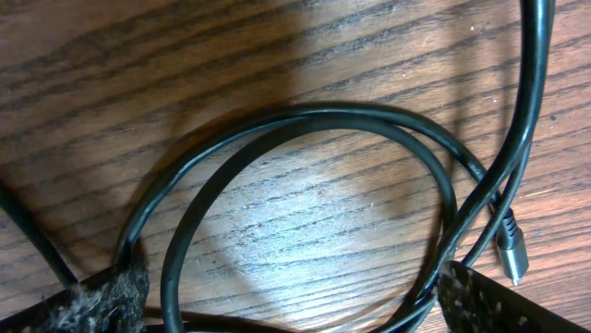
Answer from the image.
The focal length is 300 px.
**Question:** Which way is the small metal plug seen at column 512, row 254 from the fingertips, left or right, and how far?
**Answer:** 8.7 cm right.

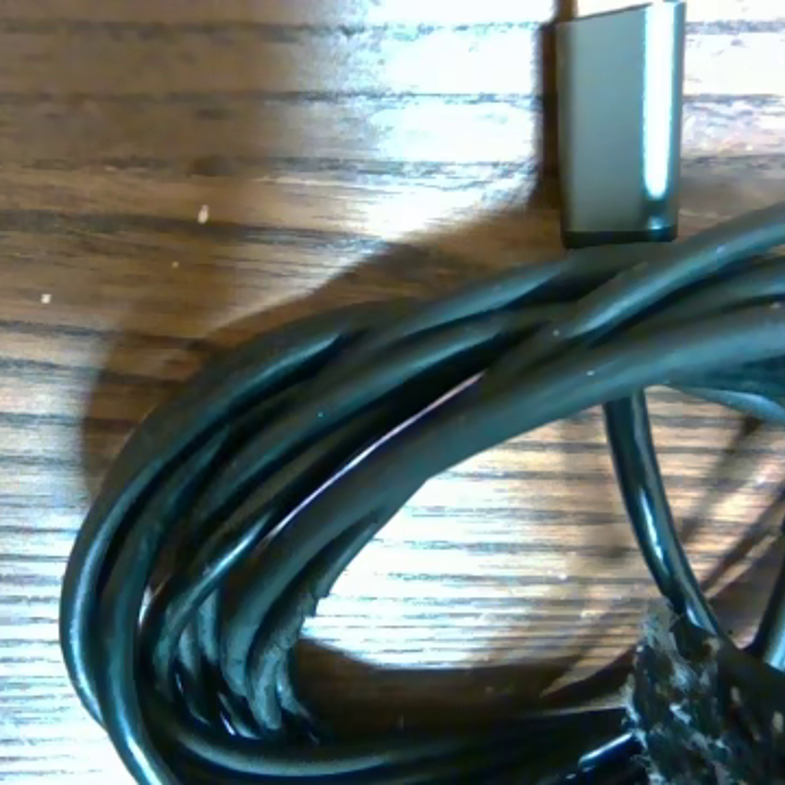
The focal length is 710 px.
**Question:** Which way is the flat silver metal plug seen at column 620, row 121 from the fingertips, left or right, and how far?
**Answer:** 3.3 cm right.

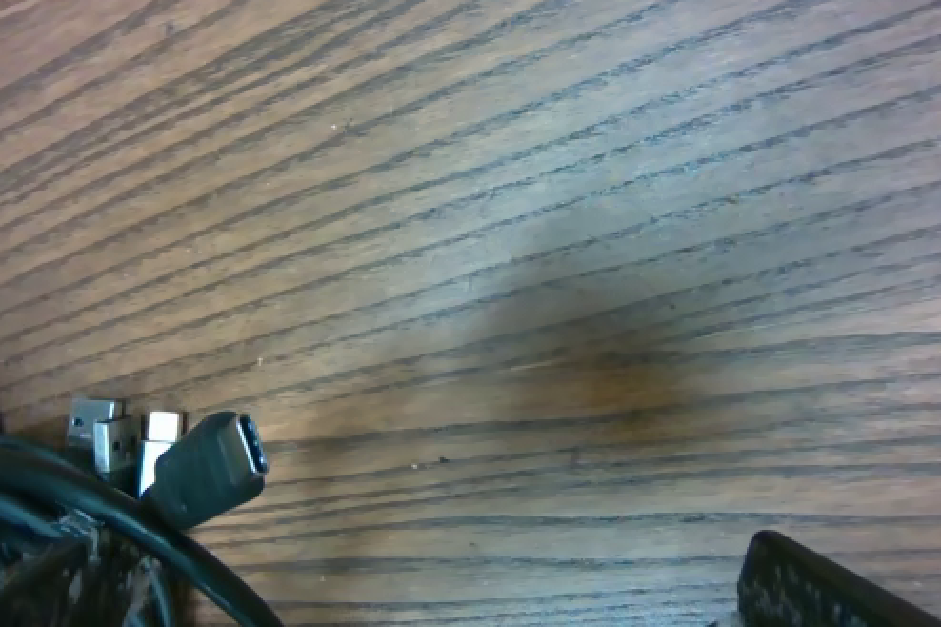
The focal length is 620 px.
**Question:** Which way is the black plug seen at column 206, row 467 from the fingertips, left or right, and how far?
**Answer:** 3.3 cm left.

